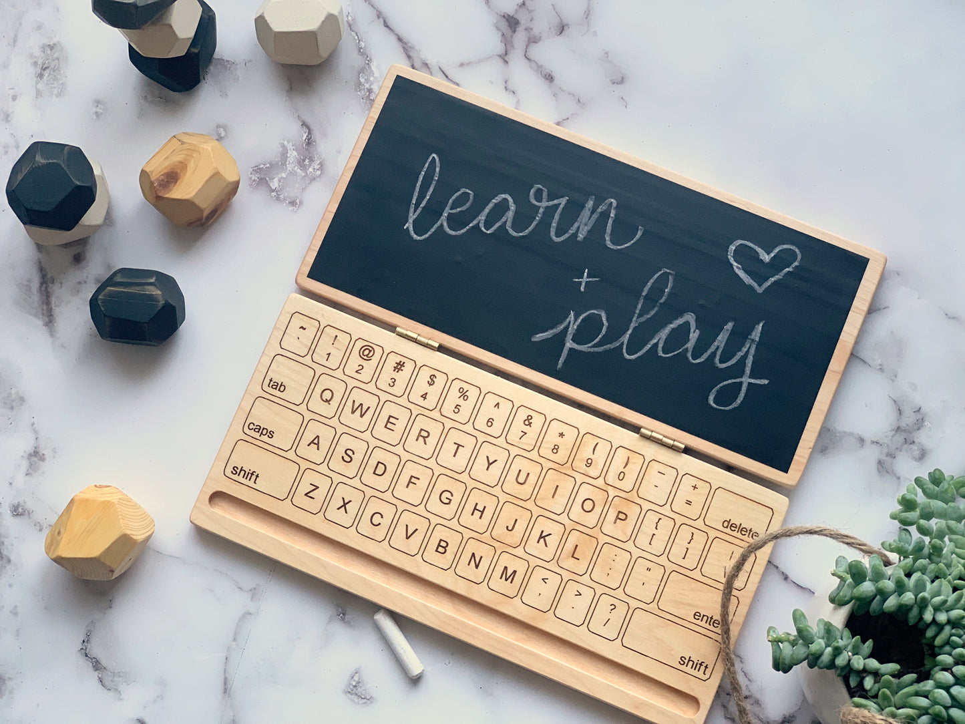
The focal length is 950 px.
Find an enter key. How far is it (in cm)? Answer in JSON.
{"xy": [694, 602], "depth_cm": 51.5}
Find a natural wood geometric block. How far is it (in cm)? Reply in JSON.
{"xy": [99, 533], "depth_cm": 50.6}
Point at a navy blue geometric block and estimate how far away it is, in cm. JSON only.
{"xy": [137, 307], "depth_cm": 51.9}
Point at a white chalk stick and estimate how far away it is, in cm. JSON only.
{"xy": [399, 644], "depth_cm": 52.0}
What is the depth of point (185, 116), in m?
0.558
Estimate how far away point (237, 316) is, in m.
0.547
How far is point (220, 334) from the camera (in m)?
0.546
